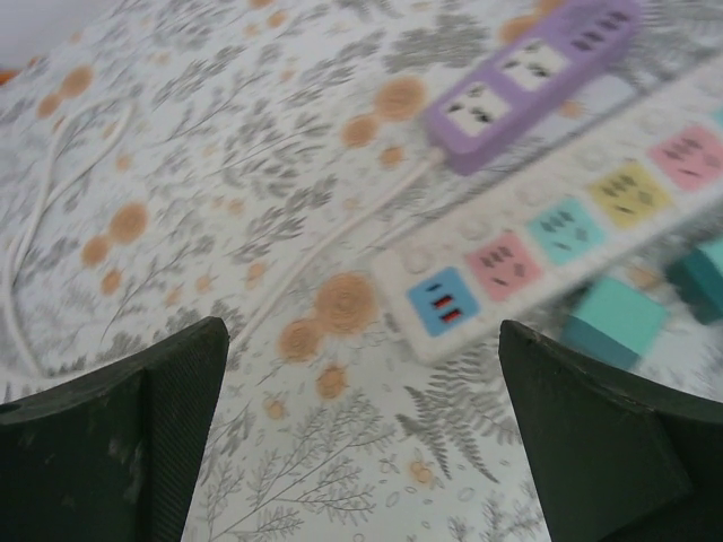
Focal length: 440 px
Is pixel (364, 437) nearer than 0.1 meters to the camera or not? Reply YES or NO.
NO
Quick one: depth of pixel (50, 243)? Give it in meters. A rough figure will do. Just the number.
0.42
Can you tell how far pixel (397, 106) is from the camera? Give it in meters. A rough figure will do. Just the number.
0.36
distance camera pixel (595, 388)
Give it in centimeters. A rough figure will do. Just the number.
9
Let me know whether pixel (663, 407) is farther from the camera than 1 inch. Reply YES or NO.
YES
